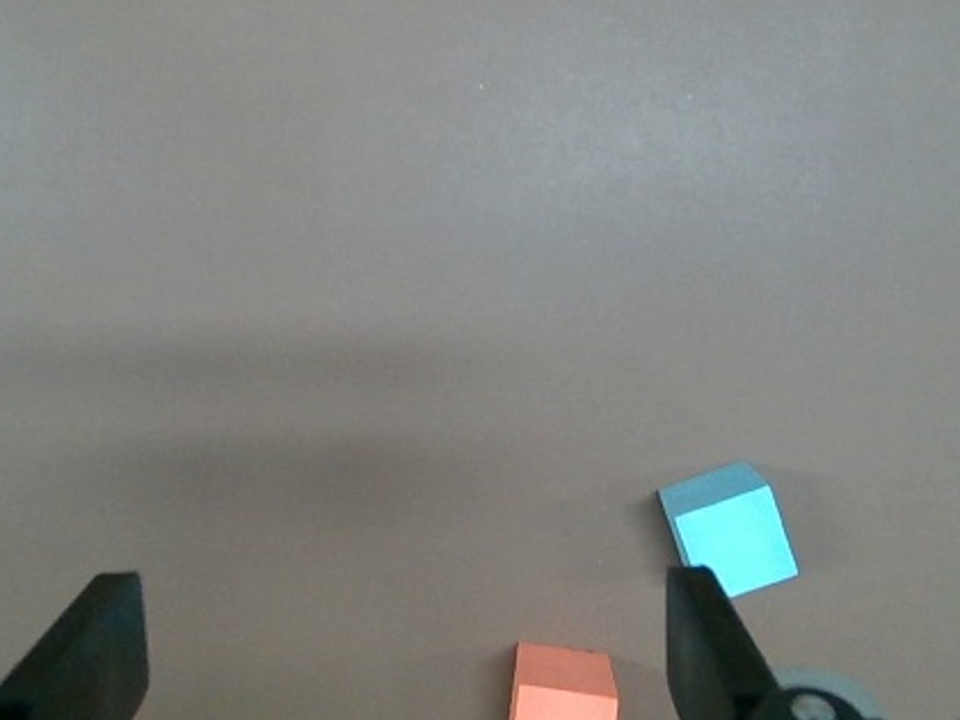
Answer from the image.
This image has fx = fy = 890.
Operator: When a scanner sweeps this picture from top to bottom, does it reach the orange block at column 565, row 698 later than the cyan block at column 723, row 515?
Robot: Yes.
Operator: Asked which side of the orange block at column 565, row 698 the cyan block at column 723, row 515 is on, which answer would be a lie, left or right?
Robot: Left.
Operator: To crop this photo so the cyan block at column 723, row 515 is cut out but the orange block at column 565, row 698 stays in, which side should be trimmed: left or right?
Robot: Right.
